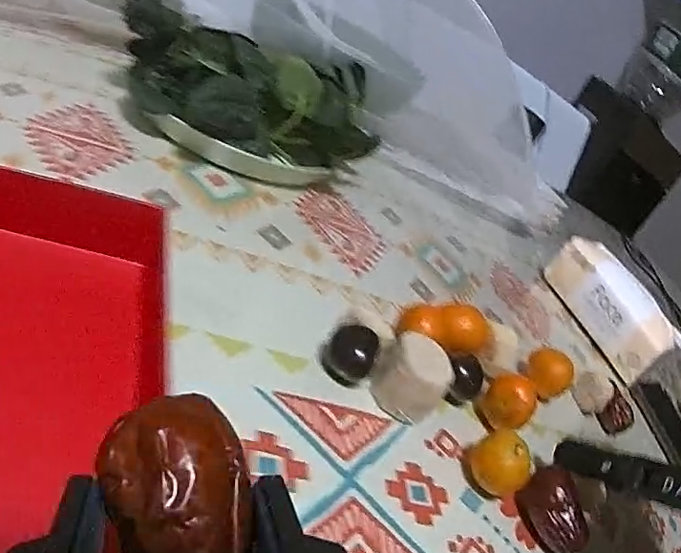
[request] For this image, is the camera closer to point (x=457, y=414) or not, when compared with point (x=573, y=265)?
(a) No
(b) Yes
[reply] b
[request] Between point (x=372, y=508) and point (x=334, y=95), which is at greater depth?
(a) point (x=334, y=95)
(b) point (x=372, y=508)
[reply] a
[request] Point (x=138, y=457) is it farther from camera than point (x=40, y=69)?
(a) No
(b) Yes
[reply] a
[request] Straight-line distance, point (x=457, y=414) to point (x=40, y=69)?
(a) 56.8 cm
(b) 86.4 cm
(c) 37.4 cm
[reply] c
